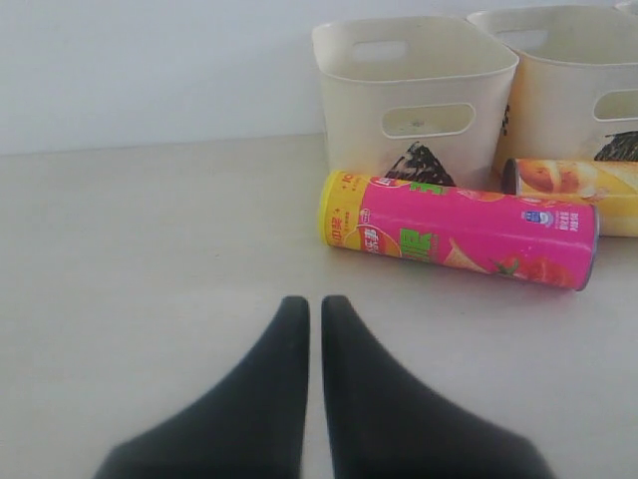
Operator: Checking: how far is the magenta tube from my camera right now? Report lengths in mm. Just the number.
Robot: 380
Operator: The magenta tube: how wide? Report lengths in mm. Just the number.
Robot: 62
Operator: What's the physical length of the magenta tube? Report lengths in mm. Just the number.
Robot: 208
